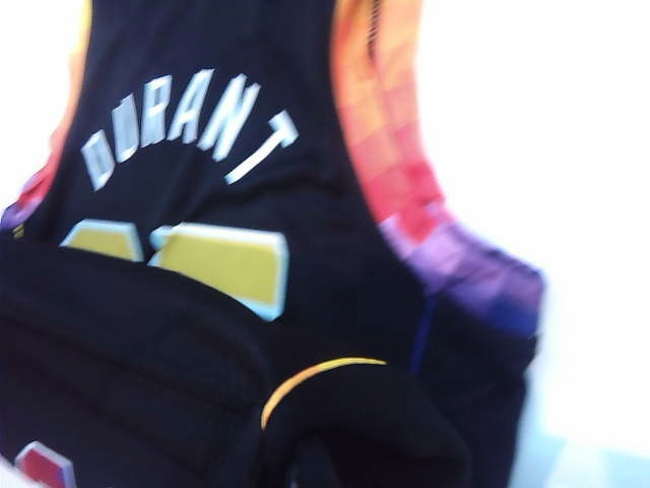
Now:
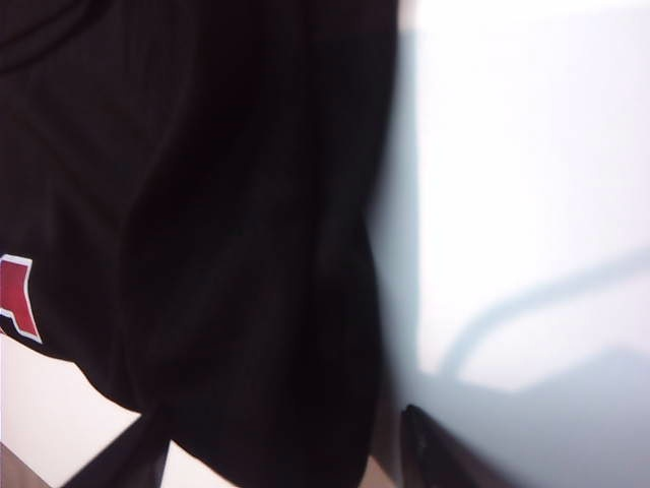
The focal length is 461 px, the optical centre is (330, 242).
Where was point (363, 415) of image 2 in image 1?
out of view
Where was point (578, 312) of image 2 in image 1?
out of view
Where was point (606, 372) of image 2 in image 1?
out of view
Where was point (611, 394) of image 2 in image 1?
out of view
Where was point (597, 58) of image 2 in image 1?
[631, 470]
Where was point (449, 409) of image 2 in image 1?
out of view
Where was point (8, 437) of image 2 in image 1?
out of view
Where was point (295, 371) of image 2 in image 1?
out of view
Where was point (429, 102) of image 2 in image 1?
[526, 451]
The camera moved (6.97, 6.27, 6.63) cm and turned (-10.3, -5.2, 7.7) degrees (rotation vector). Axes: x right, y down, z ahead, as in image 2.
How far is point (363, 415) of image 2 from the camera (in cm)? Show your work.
Match in image 1: out of view, so can't triangulate
Depth ≈ 11.2 cm
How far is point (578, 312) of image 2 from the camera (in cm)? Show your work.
Match in image 1: out of view, so can't triangulate
Depth ≈ 8.6 cm
